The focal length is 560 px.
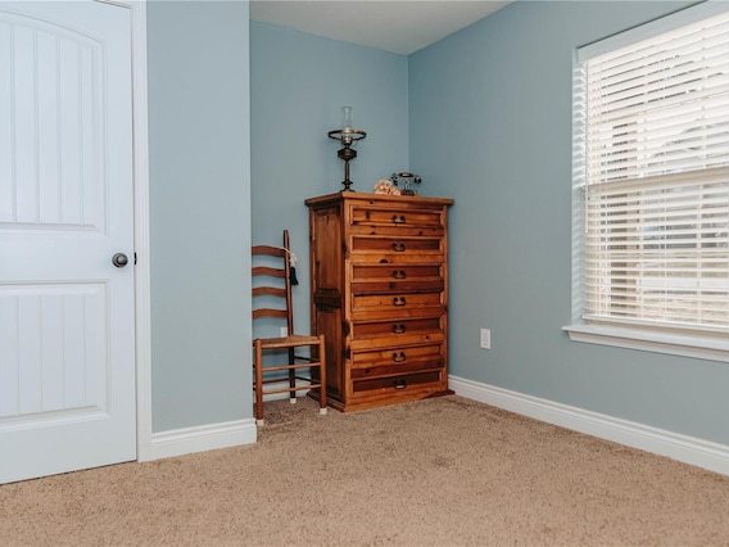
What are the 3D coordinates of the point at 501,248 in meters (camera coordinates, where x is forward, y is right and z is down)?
(3.31, 0.81, -0.15)

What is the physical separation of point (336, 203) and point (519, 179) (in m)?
1.06

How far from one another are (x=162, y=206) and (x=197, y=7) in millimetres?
928

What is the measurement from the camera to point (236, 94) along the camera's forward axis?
2.65 metres

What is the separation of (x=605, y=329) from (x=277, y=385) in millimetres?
1924

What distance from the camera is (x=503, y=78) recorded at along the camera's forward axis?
3.27m

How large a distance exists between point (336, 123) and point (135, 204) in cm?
174

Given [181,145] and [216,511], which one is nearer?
[216,511]

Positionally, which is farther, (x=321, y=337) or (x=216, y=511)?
(x=321, y=337)

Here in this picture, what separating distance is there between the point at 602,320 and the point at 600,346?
0.13m

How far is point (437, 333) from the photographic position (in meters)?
3.59

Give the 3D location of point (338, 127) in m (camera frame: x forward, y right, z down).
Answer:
(3.79, -0.18, -0.99)

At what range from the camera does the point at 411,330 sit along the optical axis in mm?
3500

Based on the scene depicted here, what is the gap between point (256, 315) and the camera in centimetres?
339

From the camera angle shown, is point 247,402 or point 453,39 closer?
point 247,402

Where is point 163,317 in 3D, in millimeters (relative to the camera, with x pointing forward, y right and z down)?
(2482, -895, 197)

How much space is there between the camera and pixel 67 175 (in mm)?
2283

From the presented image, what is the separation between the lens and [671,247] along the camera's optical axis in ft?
8.19

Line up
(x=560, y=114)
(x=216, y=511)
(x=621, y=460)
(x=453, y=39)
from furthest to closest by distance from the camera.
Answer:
(x=453, y=39), (x=560, y=114), (x=621, y=460), (x=216, y=511)

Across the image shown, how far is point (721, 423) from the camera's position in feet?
7.48

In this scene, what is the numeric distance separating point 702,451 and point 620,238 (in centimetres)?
101

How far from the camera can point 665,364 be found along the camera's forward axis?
248 cm

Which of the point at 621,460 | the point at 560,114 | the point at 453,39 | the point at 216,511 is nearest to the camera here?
the point at 216,511
